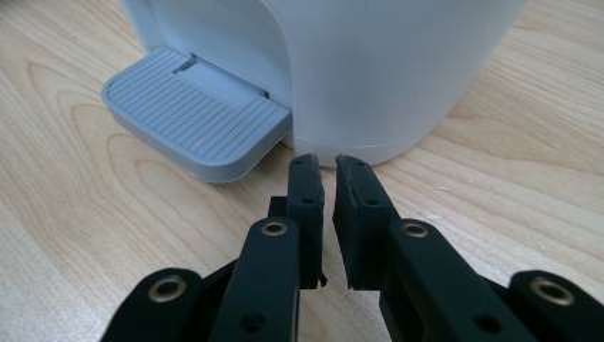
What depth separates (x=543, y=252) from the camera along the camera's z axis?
0.394 ft

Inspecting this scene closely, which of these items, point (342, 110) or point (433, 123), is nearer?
point (342, 110)

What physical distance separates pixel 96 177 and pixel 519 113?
206mm

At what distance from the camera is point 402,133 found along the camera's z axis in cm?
12.7

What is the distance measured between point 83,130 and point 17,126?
0.03m

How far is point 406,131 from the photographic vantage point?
128 millimetres

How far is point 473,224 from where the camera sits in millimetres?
126

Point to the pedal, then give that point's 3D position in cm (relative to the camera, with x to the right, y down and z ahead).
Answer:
(195, 128), at (-3.8, -1.5, 11.2)

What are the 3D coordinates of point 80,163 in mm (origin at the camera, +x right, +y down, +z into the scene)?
(-97, -3, 135)

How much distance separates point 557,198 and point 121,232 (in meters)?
0.18

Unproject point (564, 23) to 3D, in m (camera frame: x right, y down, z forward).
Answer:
(0.176, -0.098, 0.206)

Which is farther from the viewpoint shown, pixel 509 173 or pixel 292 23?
pixel 509 173

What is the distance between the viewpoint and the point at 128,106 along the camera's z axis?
0.11m

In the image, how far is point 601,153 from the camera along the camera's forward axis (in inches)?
5.80

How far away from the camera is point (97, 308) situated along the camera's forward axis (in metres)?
0.10

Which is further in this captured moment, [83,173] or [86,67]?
[86,67]

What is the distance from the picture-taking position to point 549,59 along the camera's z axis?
0.18 meters

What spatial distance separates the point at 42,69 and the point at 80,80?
0.080 feet
